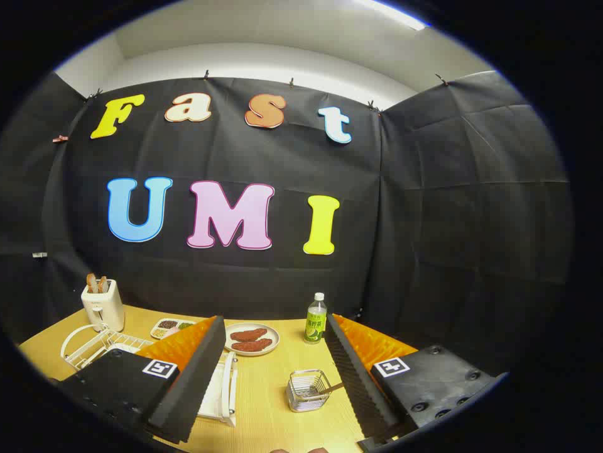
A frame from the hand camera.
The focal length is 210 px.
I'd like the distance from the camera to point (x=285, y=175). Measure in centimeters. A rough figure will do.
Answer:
88cm
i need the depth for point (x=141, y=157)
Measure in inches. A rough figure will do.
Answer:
25in
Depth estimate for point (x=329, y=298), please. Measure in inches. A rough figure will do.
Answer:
37in
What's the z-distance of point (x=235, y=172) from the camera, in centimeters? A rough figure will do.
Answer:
80cm
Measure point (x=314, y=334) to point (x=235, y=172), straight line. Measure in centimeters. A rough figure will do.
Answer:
76cm
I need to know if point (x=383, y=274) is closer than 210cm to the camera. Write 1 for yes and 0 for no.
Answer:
1
